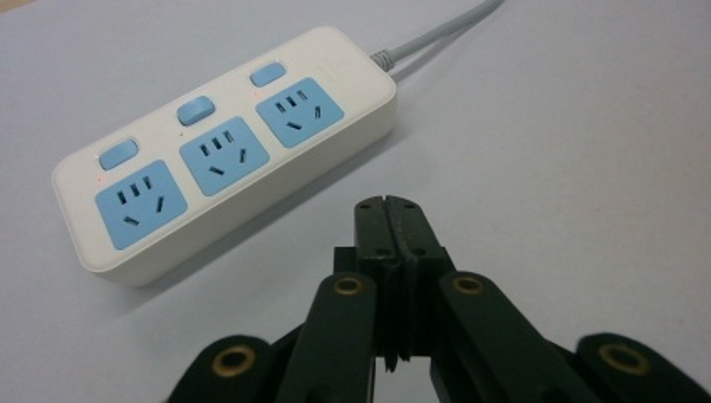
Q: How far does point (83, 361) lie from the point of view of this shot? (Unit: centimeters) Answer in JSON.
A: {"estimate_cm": 16.1}
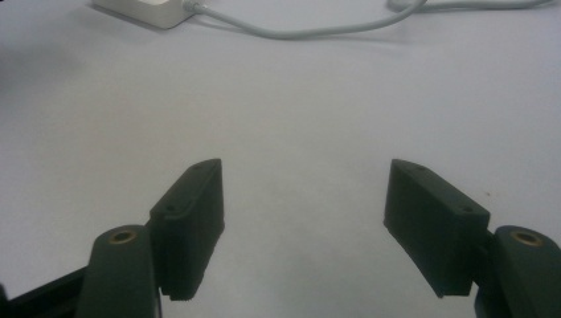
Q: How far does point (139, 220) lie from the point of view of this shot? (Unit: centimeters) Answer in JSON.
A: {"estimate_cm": 18.3}
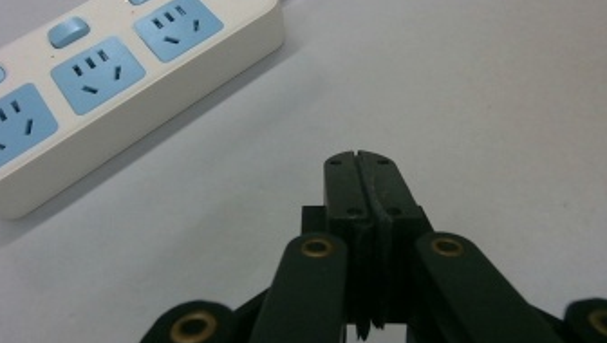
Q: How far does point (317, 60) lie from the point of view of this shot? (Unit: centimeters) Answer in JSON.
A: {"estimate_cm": 21.4}
